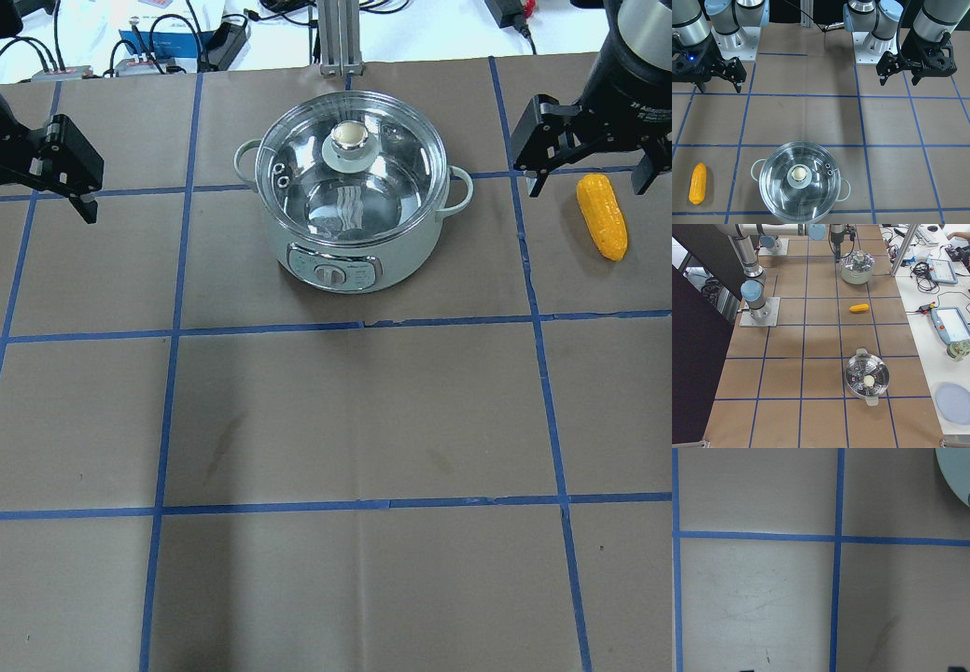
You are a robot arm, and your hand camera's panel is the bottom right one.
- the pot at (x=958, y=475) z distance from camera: 39.7 centimetres
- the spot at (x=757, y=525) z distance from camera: 46.8 centimetres
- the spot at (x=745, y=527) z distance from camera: 46.8 centimetres
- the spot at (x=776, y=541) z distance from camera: 47.2 centimetres
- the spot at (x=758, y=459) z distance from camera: 45.6 centimetres
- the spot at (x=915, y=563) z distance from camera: 47.8 centimetres
